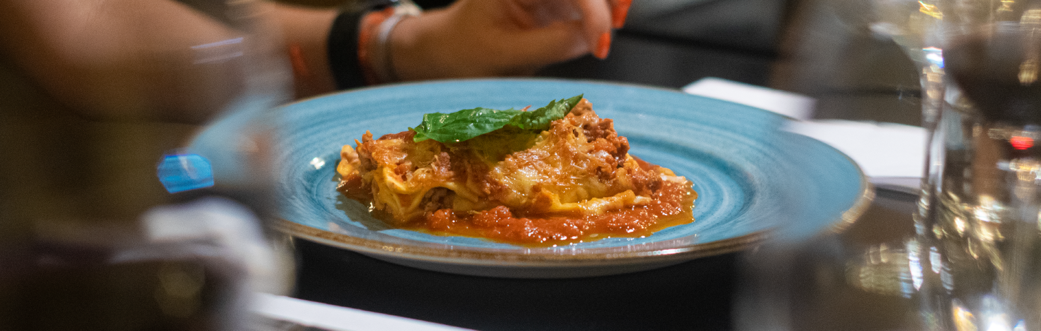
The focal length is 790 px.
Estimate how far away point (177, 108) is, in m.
0.120
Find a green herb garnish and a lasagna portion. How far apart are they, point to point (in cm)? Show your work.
Green herb garnish: at (488, 122), depth ≈ 29.5 cm
Lasagna portion: at (517, 183), depth ≈ 30.8 cm
Gap across the image ≈ 2.6 cm
Depth gap = 30.8 - 29.5 = 1.3 cm
Total distance = √(gap across the image² + depth gap²) = √(2.6² + 1.3²) = 2.9 cm
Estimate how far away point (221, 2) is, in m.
0.121
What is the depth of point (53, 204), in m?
0.120
